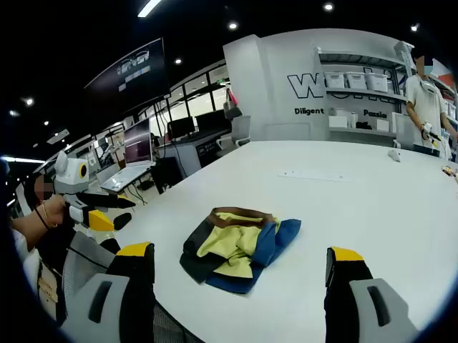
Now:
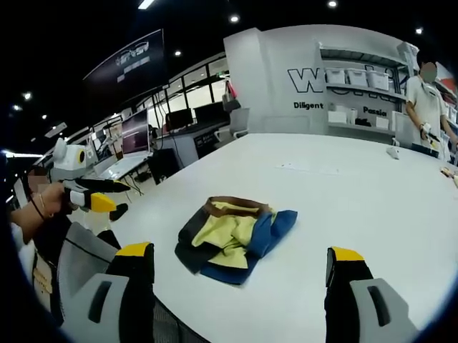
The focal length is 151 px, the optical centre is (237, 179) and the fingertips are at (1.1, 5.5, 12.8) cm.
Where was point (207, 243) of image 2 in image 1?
[212, 253]
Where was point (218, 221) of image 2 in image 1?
[223, 231]
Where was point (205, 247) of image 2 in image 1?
[210, 257]
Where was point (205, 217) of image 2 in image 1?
[209, 228]
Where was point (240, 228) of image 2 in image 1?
[244, 238]
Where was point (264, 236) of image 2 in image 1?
[268, 246]
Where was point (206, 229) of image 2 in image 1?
[211, 240]
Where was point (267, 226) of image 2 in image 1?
[271, 235]
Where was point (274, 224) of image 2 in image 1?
[278, 233]
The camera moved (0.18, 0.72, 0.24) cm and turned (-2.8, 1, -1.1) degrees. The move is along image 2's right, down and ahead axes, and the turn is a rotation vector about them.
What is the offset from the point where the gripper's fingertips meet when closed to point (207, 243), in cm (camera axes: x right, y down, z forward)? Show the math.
Same point in image 1: (212, 253)
Lens distortion: small
Without the rotation = (212, 253) rotated by (2.8, -1, 1.1) degrees = (209, 244)
Shift in x = 209 - 207 = 2 px, too small to triangulate
Depth ≈ 27.3 cm
Right of the camera ≈ -5.9 cm
Down from the camera ≈ 12.5 cm
Offset = (right, down, depth) - fingertips = (-5.9, 12.5, 27.3) - (1.1, 5.5, 12.8) = (-7.0, 7.0, 14.5) cm
Between the fingers? no
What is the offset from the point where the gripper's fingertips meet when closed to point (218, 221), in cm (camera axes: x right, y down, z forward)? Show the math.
Same point in image 1: (223, 231)
Lens distortion: small
Without the rotation = (223, 231) rotated by (2.8, -1, 1.1) degrees = (220, 223)
Shift in x = 220 - 218 = 2 px, too small to triangulate
Depth ≈ 29.1 cm
Right of the camera ≈ -3.8 cm
Down from the camera ≈ 8.3 cm
Offset = (right, down, depth) - fingertips = (-3.8, 8.3, 29.1) - (1.1, 5.5, 12.8) = (-4.9, 2.8, 16.3) cm
Between the fingers? no
